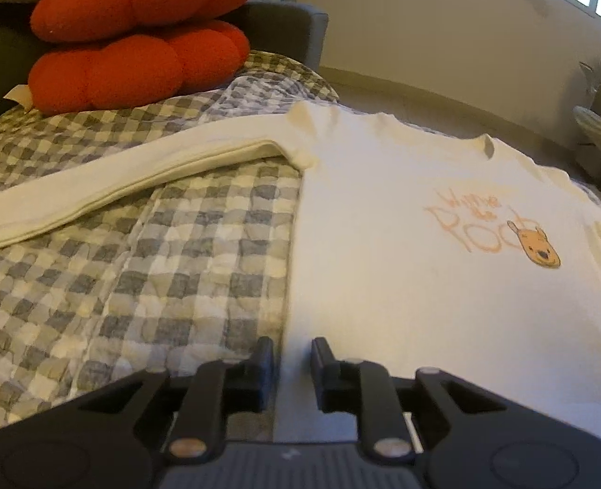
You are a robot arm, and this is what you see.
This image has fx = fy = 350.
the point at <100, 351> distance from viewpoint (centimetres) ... 15.4
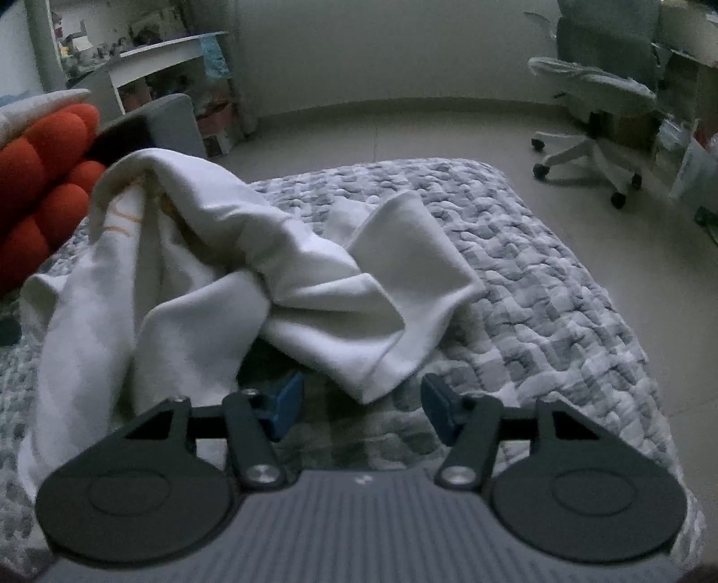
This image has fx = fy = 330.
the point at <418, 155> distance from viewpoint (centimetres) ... 137.2
